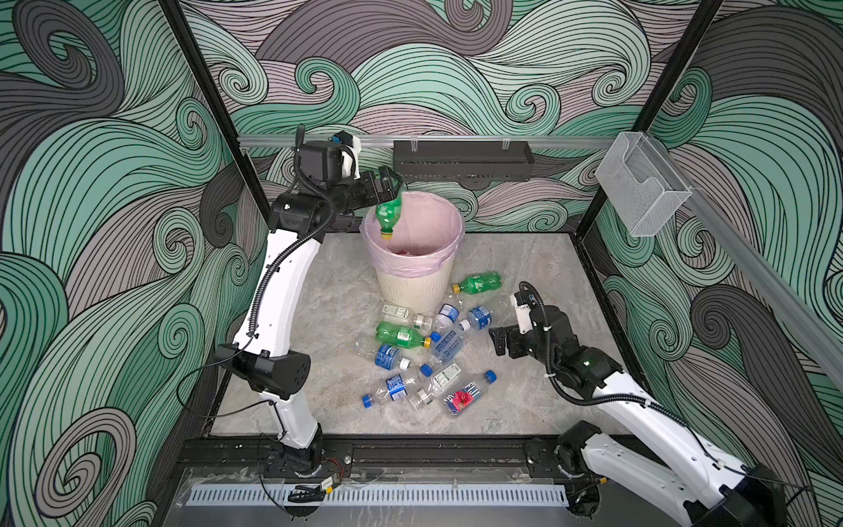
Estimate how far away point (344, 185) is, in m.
0.574
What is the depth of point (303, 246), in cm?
46.1
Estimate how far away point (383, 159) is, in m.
1.032
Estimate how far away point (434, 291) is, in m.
0.927
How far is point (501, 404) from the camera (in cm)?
84.0
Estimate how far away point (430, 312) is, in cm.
101.2
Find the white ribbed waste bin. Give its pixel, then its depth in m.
(423, 293), 0.912 m
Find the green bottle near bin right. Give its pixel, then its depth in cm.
(490, 281), 102.7 cm
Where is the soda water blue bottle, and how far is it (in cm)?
(448, 345), 88.1 cm
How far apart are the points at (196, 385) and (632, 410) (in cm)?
95.9
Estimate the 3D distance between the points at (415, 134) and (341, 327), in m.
0.632
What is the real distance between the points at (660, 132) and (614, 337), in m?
0.598
